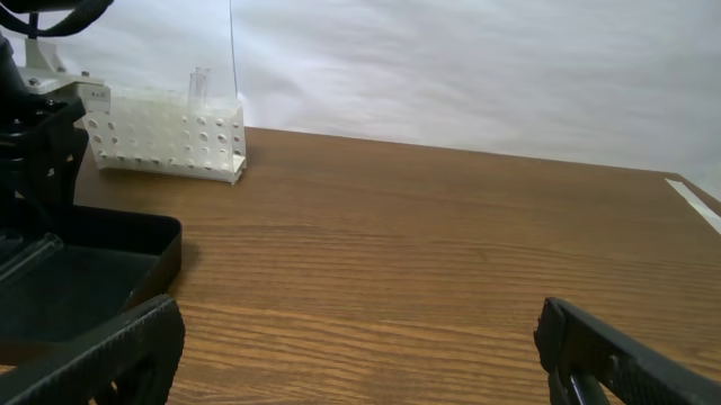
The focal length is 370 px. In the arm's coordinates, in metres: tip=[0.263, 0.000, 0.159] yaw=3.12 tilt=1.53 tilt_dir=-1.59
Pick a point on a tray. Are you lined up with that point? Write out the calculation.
Tray: at (78, 270)
Going straight down, the gripper lands: below the image
Gap right in the image ≈ -0.236 m
Gap up in the image ≈ 0.174 m
Image right, in the arm's axes = (cos(yaw), sin(yaw)) = (cos(3.12), sin(3.12)) = (-1.000, 0.022)
Image up, in the arm's axes = (-sin(yaw), cos(yaw)) = (-0.022, -1.000)
Move = gap right × image right + gap up × image up = -0.236 × (-1.000, 0.022) + 0.174 × (-0.022, -1.000) = (0.232, -0.179) m
Goal = tip + move = (0.263, 0.000) + (0.232, -0.179) = (0.495, -0.179) m
Distance to move = √(0.232² + (-0.179)²) = 0.293 m
Lined up (within 0.02 m)? 0.293 ≥ 0.02, so no
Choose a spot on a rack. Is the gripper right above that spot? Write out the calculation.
Rack: at (169, 142)
Going straight down, the gripper lands: below the image
Gap right in the image ≈ -0.231 m
Gap up in the image ≈ 0.353 m
Image right, in the arm's axes = (cos(yaw), sin(yaw)) = (cos(3.12), sin(3.12)) = (-1.000, 0.022)
Image up, in the arm's axes = (-sin(yaw), cos(yaw)) = (-0.022, -1.000)
Move = gap right × image right + gap up × image up = -0.231 × (-1.000, 0.022) + 0.353 × (-0.022, -1.000) = (0.223, -0.358) m
Goal = tip + move = (0.263, 0.000) + (0.223, -0.358) = (0.486, -0.358) m
Distance to move = √(0.223² + (-0.358)²) = 0.422 m
Lined up (within 0.02 m)? 0.422 ≥ 0.02, so no
